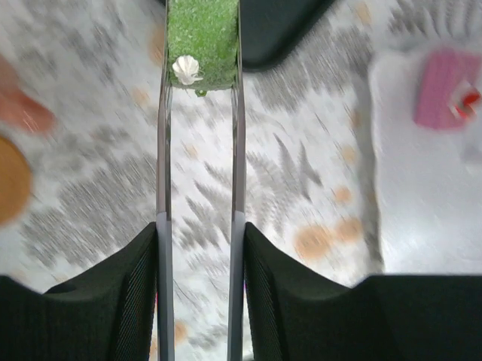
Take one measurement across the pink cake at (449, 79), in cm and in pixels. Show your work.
Real span ~ 6.9 cm
Endpoints: (436, 129), (458, 50)
Span in pixels = sqrt((458 - 436)**2 + (129 - 50)**2) = 82 px
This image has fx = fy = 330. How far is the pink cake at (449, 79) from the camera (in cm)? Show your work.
Depth = focal length * real span / span in pixels = 330 * 6.9 / 82 = 27.8 cm
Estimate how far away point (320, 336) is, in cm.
5.2
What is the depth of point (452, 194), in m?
0.34
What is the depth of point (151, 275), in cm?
10.1
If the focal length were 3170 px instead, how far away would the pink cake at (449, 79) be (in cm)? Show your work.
Depth = focal length * real span / span in pixels = 3170 * 6.9 / 82 = 266.7 cm
